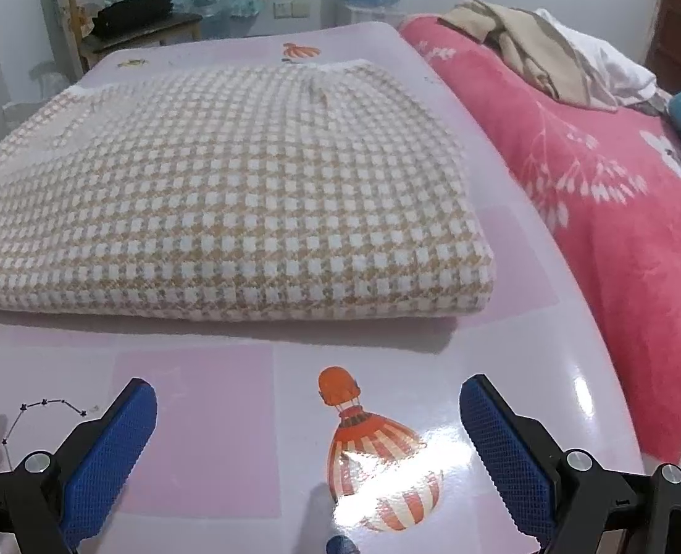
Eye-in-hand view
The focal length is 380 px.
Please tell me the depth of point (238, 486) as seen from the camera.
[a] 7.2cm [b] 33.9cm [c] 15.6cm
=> c
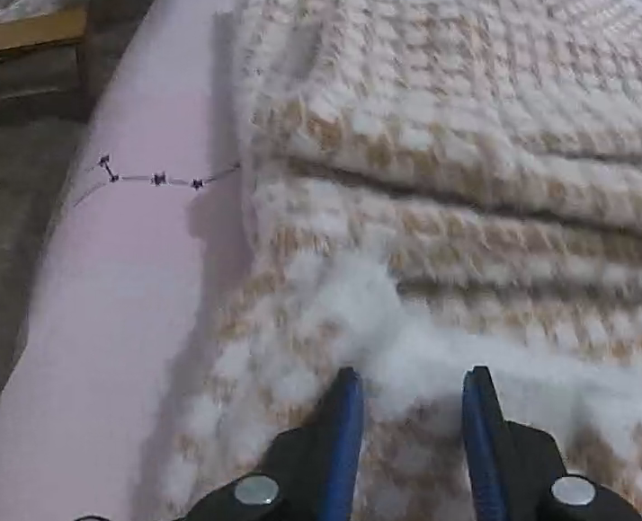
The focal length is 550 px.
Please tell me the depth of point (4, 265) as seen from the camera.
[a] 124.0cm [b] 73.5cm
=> b
